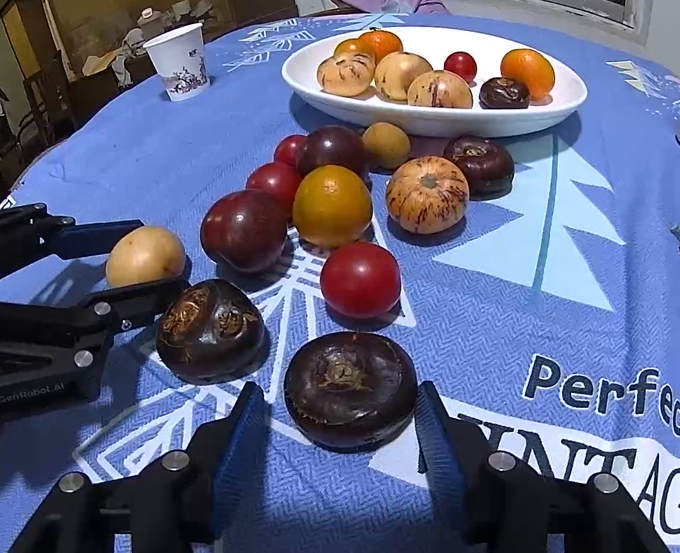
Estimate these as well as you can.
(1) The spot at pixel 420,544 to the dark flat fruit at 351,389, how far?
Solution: Roughly 2.2 inches.
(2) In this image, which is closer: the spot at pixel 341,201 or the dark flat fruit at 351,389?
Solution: The dark flat fruit at 351,389.
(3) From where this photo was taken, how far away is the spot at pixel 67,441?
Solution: Roughly 4.7 inches.
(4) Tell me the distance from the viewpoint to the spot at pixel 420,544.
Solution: Roughly 3.5 inches.
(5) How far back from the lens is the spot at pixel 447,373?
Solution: Roughly 5.2 inches.
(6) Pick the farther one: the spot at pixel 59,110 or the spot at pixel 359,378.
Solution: The spot at pixel 59,110.
